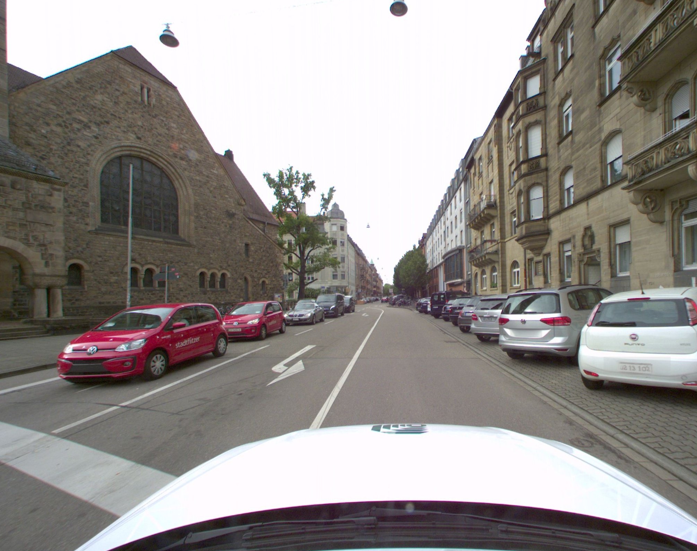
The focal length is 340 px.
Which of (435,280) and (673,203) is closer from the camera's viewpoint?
(673,203)

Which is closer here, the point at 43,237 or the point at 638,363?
the point at 638,363

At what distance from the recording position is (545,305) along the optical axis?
701 cm

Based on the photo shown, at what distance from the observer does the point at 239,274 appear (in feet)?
112

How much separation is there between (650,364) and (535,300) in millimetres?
3803

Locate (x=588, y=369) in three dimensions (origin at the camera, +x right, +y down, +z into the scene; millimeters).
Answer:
(3488, 1343, 4366)

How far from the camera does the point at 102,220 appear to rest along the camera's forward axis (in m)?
25.8

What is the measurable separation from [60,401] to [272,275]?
33.5 meters

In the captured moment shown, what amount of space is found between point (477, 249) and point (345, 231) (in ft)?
161

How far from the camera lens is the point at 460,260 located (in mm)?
41658

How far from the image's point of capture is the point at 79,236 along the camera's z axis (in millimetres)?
24015

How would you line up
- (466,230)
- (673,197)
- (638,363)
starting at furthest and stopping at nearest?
(466,230) → (673,197) → (638,363)

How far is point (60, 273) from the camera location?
1695 centimetres

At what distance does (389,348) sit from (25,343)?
1306 centimetres

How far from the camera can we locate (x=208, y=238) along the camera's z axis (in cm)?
3175

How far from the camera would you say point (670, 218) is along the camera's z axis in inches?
378

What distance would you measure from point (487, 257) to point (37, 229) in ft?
85.9

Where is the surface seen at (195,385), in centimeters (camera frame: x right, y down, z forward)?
(-266, 196, 631)

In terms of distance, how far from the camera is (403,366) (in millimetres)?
7324

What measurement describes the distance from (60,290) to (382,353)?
15854mm

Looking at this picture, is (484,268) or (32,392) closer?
(32,392)

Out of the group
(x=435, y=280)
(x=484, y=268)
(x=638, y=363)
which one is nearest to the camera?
(x=638, y=363)

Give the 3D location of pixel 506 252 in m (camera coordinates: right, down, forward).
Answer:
(12.53, -1.80, 25.12)
